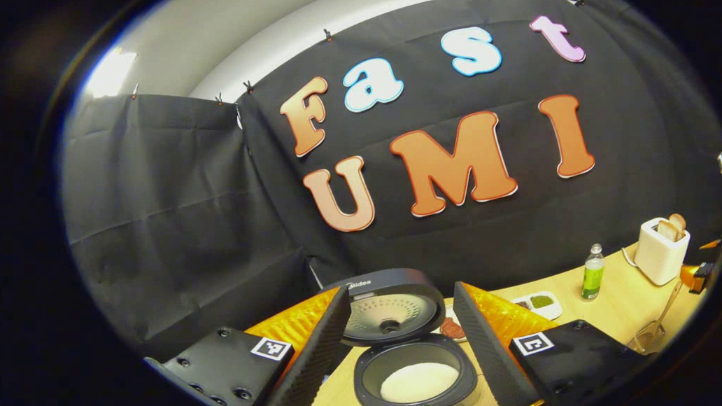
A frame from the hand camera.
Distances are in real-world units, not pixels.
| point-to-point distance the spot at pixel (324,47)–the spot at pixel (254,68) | 0.568 metres. |
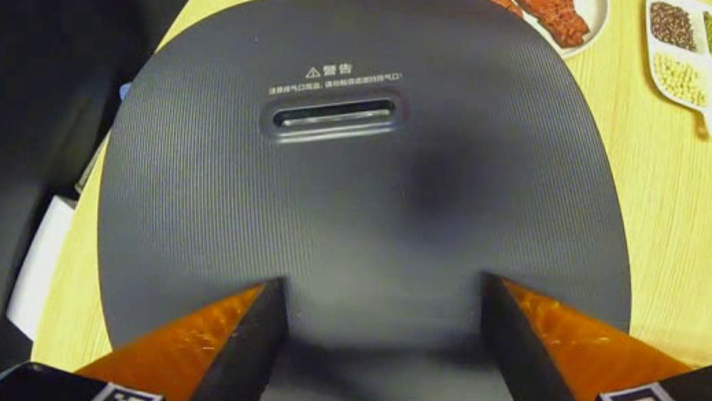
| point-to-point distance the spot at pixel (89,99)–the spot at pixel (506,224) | 0.954 metres. |
